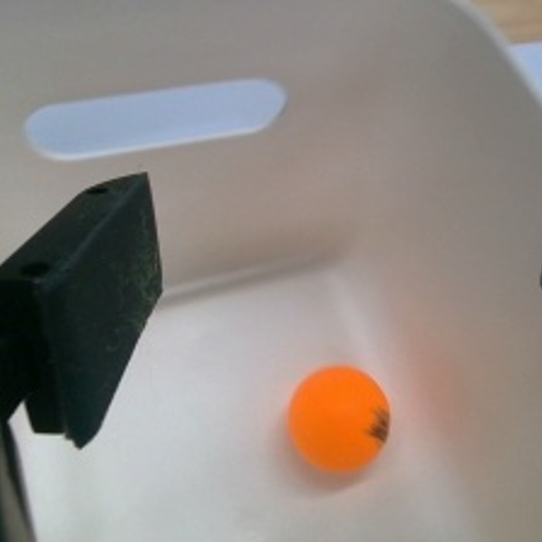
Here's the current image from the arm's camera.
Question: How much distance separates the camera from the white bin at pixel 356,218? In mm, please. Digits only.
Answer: 240

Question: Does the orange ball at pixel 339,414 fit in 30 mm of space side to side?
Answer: No.

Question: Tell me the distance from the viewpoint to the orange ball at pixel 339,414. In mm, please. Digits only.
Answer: 207

